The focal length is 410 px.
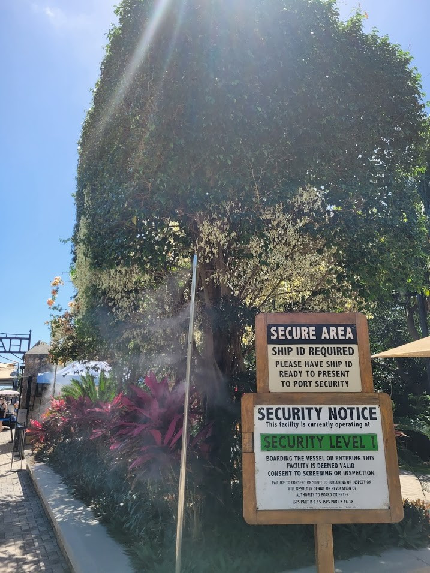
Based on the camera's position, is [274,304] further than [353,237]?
Yes

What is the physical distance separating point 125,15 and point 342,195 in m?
4.18

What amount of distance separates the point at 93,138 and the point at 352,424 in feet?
21.1

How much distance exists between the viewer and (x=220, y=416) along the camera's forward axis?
17.0ft

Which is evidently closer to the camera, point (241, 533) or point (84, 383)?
point (241, 533)

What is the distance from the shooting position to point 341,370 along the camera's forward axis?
9.48 feet

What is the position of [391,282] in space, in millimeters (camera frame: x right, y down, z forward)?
(2721, -60, 6371)

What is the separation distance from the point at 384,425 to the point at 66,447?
8.41 metres

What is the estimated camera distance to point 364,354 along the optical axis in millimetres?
2912

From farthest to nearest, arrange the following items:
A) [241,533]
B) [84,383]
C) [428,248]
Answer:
[84,383] > [428,248] > [241,533]

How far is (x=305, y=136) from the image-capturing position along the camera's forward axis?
18.8 ft

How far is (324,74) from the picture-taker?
6.01 meters

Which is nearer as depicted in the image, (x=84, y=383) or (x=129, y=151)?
(x=129, y=151)

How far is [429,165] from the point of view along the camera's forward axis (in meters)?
11.1

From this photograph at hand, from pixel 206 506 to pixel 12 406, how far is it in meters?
26.5

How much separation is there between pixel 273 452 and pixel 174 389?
291 cm

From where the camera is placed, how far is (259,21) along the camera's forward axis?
5727mm

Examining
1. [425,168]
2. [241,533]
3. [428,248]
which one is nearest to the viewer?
[241,533]

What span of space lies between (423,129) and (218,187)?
3.42m

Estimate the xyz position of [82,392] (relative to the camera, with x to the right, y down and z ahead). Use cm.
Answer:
(-353, 282, 1101)

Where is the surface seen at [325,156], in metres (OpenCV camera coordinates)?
(1.55, -1.83, 5.81)

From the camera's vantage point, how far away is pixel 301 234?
622 centimetres

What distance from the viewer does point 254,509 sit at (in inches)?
103
